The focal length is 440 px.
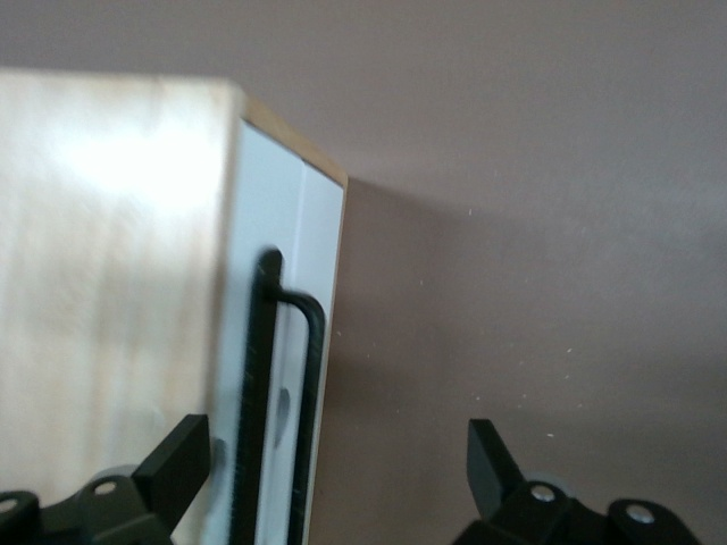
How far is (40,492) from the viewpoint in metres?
0.195

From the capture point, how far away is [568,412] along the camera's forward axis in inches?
14.00

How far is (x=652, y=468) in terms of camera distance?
34.5 centimetres

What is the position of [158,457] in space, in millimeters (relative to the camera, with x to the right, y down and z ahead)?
(-57, 49, 120)

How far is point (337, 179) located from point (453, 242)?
0.356 ft

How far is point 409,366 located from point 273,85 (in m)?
0.275

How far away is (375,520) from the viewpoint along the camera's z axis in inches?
15.31

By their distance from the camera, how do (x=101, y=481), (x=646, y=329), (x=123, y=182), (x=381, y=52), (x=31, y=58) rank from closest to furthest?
1. (x=101, y=481)
2. (x=123, y=182)
3. (x=646, y=329)
4. (x=381, y=52)
5. (x=31, y=58)

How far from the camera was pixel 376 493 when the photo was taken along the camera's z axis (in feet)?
1.272

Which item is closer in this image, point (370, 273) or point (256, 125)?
point (256, 125)

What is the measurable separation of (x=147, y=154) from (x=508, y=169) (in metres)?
0.275

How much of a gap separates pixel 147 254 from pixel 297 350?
105 millimetres

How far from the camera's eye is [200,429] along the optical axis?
14.3 centimetres

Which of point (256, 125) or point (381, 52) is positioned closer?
point (256, 125)

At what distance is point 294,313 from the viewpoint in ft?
0.820

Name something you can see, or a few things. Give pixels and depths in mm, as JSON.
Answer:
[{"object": "black handle", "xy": [259, 375], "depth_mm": 211}]

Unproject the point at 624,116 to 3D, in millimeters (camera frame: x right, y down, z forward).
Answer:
(201, -126, 340)

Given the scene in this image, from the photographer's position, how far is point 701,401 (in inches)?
13.26
